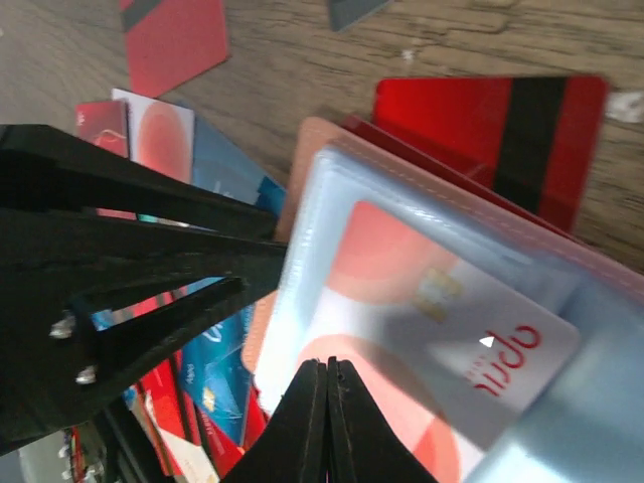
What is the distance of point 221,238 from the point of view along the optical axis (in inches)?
4.37

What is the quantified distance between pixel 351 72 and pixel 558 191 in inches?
2.51

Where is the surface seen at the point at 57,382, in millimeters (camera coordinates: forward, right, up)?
(99, -67, -36)

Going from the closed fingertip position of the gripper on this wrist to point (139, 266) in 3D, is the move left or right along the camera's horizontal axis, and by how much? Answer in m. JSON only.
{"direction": "left", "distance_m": 0.045}

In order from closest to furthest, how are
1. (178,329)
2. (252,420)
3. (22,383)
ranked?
(22,383) → (178,329) → (252,420)

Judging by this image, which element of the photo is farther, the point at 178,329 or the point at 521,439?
the point at 178,329

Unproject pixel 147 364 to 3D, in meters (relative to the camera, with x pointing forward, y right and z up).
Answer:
(0.116, -0.051, -0.037)

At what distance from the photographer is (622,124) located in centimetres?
7.4

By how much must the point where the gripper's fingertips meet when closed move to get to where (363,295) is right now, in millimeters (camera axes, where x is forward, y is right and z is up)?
(4, 9, 21)

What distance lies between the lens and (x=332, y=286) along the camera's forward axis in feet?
0.348

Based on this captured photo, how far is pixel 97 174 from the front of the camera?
109 millimetres

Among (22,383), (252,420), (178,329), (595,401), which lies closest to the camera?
(595,401)

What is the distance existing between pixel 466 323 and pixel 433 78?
0.059m

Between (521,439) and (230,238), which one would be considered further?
(230,238)

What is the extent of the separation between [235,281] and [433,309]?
0.208 feet

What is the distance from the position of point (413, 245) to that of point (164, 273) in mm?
62

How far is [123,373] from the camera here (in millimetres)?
112

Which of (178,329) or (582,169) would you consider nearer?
(582,169)

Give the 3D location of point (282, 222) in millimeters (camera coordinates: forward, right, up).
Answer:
(136, -13, 6)

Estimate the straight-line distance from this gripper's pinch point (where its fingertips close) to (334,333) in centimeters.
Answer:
1.7

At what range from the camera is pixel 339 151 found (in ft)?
0.335

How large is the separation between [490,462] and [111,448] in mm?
330

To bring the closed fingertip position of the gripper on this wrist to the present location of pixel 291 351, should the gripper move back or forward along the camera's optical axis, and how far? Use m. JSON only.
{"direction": "forward", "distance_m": 0.030}

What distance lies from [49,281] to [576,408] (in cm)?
11.0

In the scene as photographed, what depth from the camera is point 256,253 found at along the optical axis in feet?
0.381

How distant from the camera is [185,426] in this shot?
0.218m

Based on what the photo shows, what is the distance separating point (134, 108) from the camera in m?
0.205
